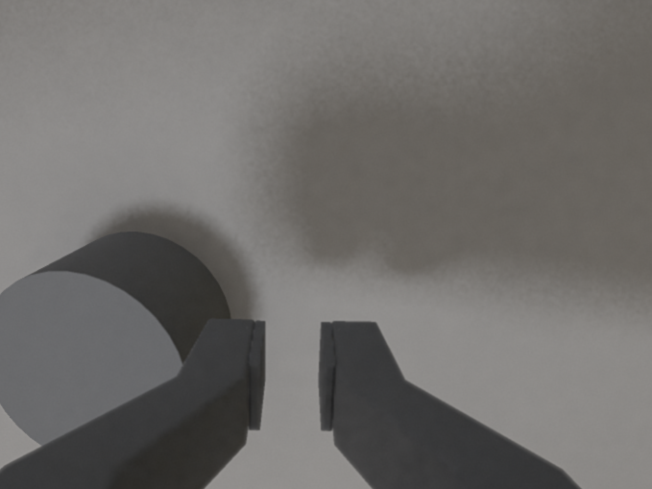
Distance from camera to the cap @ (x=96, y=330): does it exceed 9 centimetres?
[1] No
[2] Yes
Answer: 2
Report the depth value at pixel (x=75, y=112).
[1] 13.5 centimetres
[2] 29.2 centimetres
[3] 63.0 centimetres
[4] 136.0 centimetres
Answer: 1
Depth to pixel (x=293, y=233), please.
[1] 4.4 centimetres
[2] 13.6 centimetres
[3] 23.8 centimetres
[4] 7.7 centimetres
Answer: 2
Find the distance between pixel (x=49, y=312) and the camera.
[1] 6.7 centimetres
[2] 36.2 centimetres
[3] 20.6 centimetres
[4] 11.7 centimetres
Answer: 4
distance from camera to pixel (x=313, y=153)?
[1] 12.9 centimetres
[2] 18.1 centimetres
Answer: 1
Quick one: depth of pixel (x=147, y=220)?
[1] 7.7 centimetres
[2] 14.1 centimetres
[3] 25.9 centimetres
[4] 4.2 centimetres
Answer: 2
